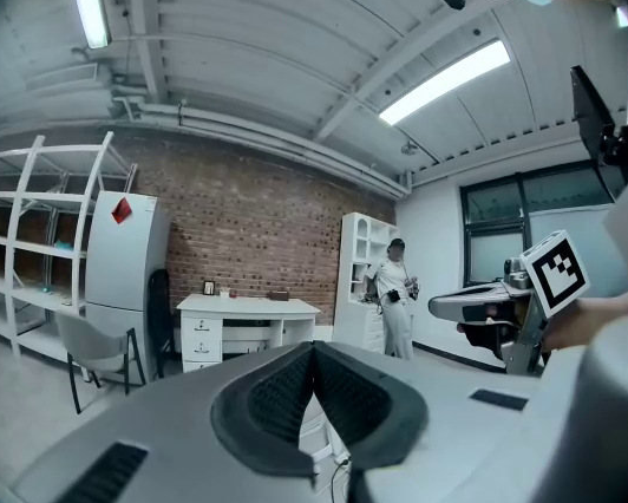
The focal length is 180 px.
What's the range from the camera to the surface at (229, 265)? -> The depth is 1.781 m.
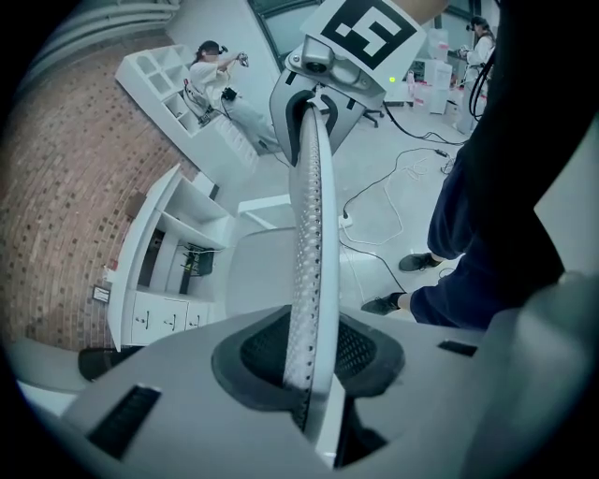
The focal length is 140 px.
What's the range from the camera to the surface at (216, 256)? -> The depth is 1.248 m.
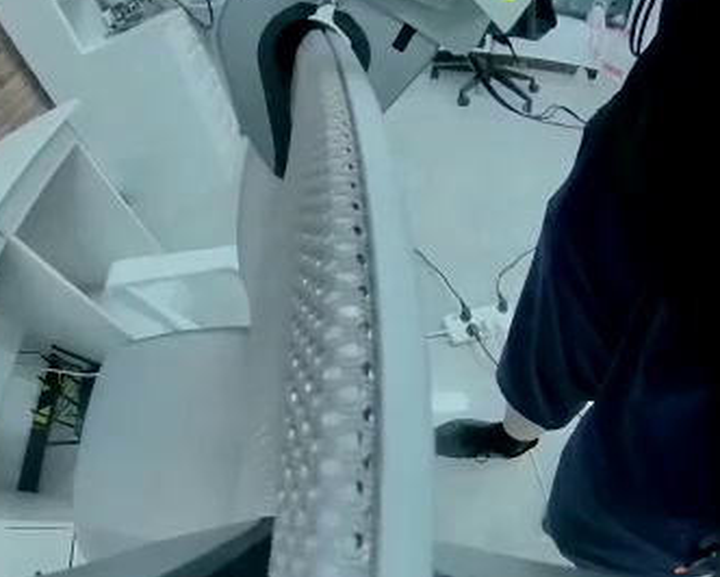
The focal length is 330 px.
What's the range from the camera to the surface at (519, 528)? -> The depth is 0.667 m.
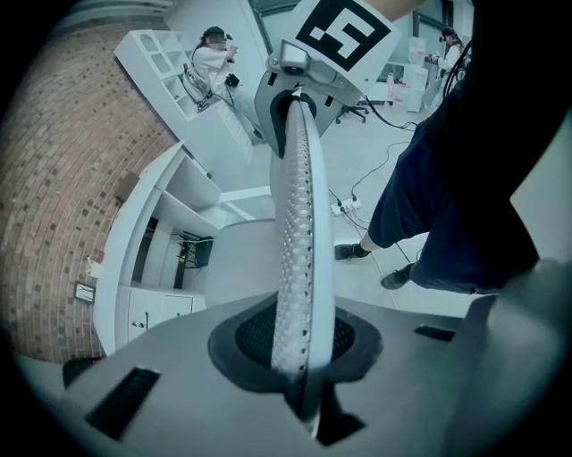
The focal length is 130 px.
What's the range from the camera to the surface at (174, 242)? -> The depth is 0.999 m.
